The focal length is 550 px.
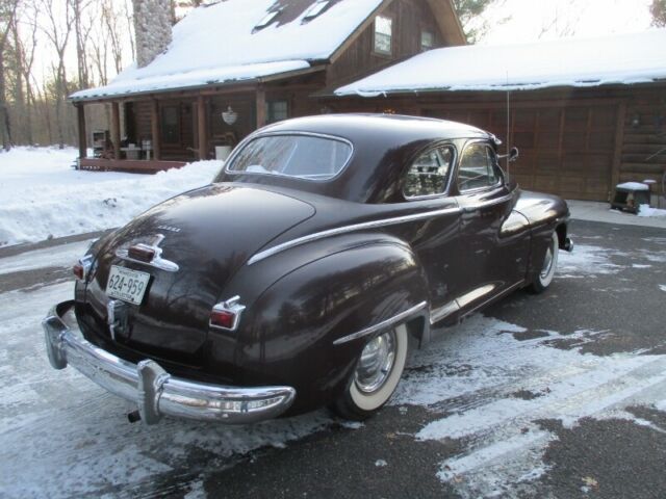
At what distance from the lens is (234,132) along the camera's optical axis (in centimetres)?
1917

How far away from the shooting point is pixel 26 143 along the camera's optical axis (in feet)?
152

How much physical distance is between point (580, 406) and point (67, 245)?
677cm

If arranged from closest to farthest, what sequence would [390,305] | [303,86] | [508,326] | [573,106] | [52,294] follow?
[390,305]
[508,326]
[52,294]
[573,106]
[303,86]

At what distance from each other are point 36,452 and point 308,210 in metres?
1.80

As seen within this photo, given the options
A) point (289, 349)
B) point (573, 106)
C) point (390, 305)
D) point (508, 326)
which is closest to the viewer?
point (289, 349)

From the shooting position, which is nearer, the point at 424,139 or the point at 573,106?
the point at 424,139

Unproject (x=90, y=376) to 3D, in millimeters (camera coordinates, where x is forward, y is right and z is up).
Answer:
(2645, -1176, -617)

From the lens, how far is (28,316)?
183 inches

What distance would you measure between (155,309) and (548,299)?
12.8 feet

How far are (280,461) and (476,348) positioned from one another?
6.28 feet

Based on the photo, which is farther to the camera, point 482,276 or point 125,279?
point 482,276

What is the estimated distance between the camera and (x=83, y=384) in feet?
11.2

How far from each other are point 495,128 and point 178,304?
12.9 meters

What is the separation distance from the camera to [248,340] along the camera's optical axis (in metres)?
2.34

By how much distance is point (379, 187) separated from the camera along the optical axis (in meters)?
3.19

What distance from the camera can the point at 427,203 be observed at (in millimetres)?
3439

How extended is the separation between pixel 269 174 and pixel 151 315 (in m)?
1.31

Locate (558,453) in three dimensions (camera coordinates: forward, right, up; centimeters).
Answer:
(271, 112, -101)

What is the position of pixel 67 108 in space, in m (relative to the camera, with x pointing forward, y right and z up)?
(49.84, -24.25, 12.86)

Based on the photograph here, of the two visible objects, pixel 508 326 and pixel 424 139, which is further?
pixel 508 326

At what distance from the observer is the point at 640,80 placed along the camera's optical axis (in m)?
10.6

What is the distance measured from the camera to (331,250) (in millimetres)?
2699
